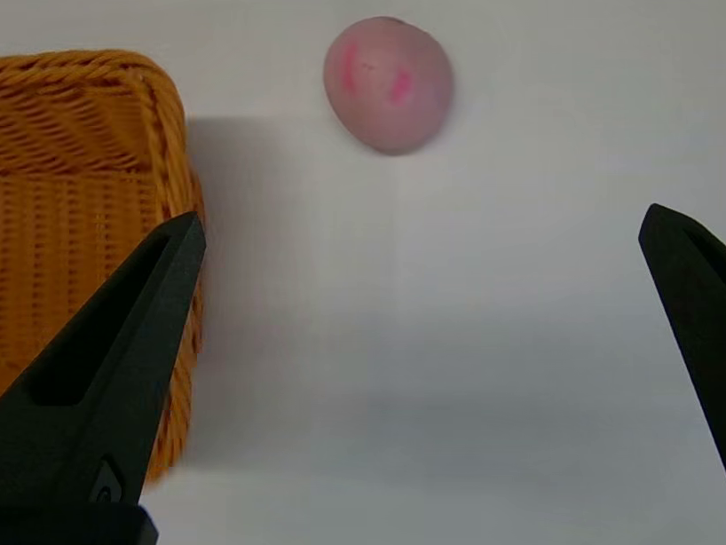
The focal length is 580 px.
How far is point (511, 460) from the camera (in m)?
0.31
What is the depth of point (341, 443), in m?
0.33
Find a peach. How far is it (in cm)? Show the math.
Pixel: (389, 84)
Edges: (336, 38), (441, 128)
Size in the image = √((441 − 336)² + (128 − 38)²) = 138 px
Physical size ≈ 7.3 cm
Distance from the camera = focal length × physical size / size in the image = 580 × 7.3 / 138 = 30.7 cm
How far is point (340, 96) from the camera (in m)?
0.31
